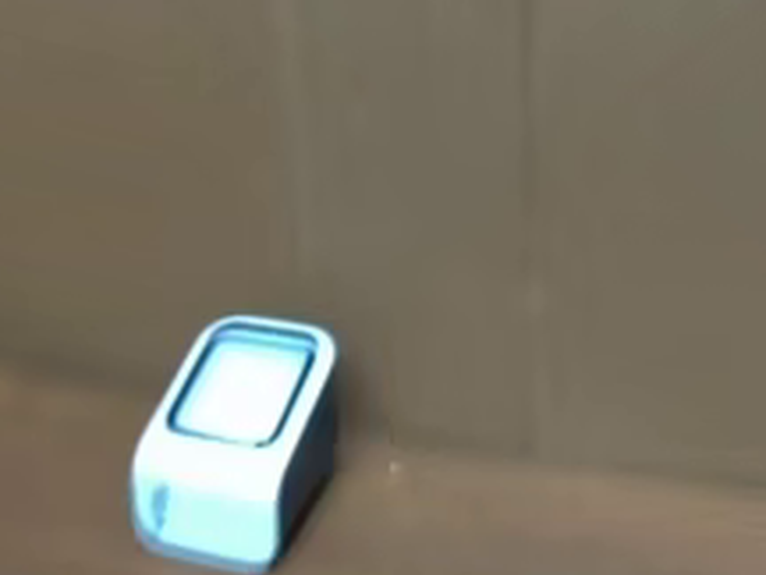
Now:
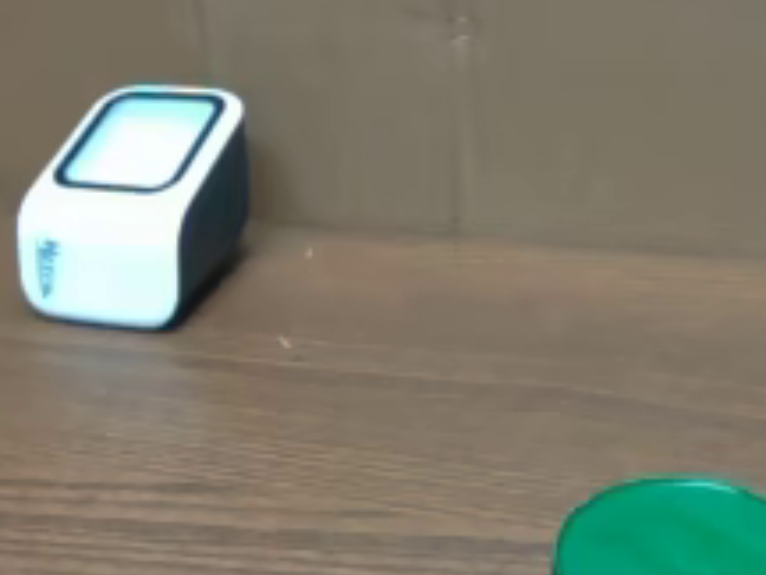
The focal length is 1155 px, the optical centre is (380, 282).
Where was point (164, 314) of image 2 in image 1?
[264, 562]
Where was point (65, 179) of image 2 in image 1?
[176, 424]
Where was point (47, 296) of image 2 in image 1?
[159, 531]
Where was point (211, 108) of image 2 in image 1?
[306, 349]
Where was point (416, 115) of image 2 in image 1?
[494, 349]
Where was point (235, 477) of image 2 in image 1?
out of view
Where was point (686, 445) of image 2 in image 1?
out of view
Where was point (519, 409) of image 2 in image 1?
out of view
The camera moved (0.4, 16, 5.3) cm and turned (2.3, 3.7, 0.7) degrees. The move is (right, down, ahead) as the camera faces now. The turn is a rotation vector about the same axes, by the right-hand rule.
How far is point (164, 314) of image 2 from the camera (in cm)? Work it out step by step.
Same point in image 1: (264, 562)
Lens distortion: small
Corrected for the turn = (264, 562) rotated by (-2.3, -3.7, -0.7) degrees = (190, 616)
Parallax in y = 616 − 314 = 302 px
Pixels from centre = 616 − 282 = 334 px
Depth = (focal length × move down − pixels from centre × move ahead) / parallax = (1155 × 16 − 334 × 5.3) / 302 = (18480 − 1770.2) / 302 = 16709.8 / 302 = 55.3 cm
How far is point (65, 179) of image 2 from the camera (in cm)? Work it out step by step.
Same point in image 1: (176, 424)
Lens distortion: small
Corrected for the turn = (176, 424) rotated by (-2.3, -3.7, -0.7) degrees = (99, 477)
Parallax in y = 477 − 179 = 298 px
Pixels from centre = 477 − 282 = 195 px
Depth = (focal length × move down − pixels from centre × move ahead) / parallax = (1155 × 16 − 195 × 5.3) / 298 = (18480 − 1033.5) / 298 = 17446.5 / 298 = 58.5 cm
